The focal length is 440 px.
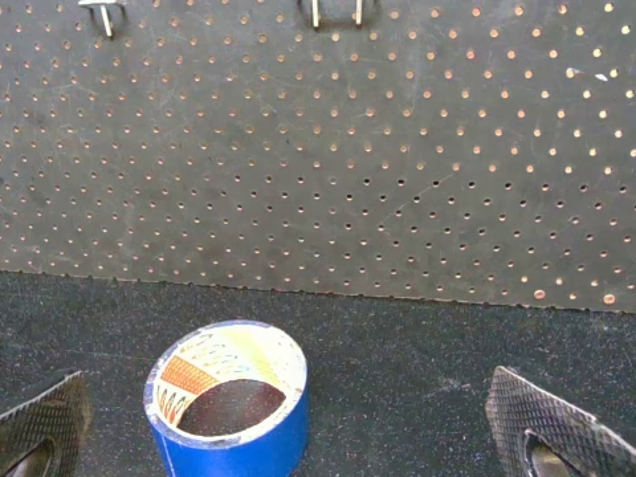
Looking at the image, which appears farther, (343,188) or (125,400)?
(343,188)

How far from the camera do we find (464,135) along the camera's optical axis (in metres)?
0.32

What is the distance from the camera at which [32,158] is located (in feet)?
1.20

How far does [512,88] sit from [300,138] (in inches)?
5.87

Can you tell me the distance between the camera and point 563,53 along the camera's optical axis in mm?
288

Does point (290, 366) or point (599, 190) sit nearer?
point (290, 366)

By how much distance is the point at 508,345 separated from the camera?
0.33 metres

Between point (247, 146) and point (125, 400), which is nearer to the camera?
point (125, 400)

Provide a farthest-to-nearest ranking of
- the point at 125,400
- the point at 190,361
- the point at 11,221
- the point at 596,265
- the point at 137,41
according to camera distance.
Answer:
the point at 11,221, the point at 596,265, the point at 137,41, the point at 125,400, the point at 190,361

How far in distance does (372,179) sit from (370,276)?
0.279ft

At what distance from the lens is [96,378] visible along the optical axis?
0.983 feet

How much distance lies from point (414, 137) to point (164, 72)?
7.60 inches

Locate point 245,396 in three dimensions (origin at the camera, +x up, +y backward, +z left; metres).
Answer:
(-0.107, -0.288, 0.049)

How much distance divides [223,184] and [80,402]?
0.916ft

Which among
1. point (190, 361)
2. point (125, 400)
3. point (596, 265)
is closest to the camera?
point (190, 361)

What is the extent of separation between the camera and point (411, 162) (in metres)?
0.33

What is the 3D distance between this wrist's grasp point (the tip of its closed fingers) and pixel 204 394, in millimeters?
208

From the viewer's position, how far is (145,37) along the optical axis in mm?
314

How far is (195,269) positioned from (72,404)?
0.31 m

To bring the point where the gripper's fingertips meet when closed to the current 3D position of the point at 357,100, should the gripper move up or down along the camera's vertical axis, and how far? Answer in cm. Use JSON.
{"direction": "up", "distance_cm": 13.1}

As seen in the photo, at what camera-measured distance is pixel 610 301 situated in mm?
357

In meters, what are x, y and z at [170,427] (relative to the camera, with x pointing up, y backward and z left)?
(-0.092, -0.206, 0.072)

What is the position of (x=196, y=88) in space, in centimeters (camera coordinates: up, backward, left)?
(11.4, -32.5, 9.2)

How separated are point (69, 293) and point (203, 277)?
4.97 inches

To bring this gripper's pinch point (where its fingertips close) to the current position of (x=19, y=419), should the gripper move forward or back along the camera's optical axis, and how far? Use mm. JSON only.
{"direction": "back", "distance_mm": 29}

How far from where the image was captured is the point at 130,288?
39.6 centimetres

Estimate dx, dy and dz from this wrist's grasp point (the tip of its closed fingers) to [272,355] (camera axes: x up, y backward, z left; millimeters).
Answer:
(-43, -175, 23)
